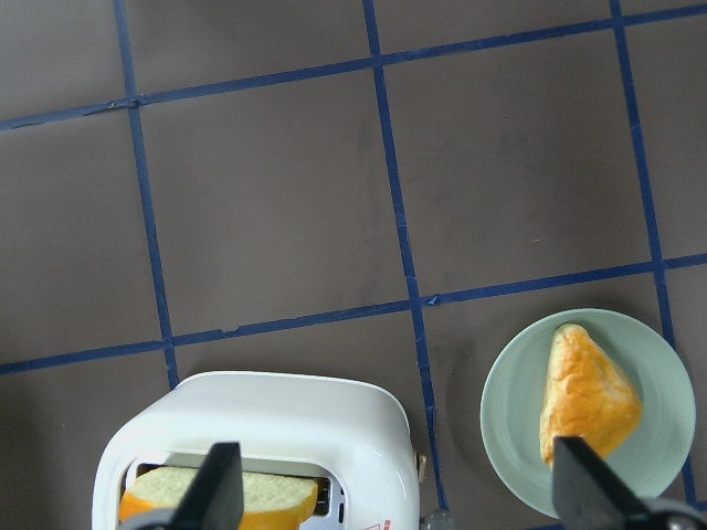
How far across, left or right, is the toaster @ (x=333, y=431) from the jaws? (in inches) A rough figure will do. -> left 1 inch
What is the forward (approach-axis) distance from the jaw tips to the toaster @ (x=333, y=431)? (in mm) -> ~186 millimetres
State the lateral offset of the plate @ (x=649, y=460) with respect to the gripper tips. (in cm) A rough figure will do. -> right 27 centimetres
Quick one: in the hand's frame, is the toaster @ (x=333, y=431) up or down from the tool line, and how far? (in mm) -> down 73 millimetres
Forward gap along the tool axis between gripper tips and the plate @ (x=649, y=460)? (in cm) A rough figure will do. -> ~32 centimetres
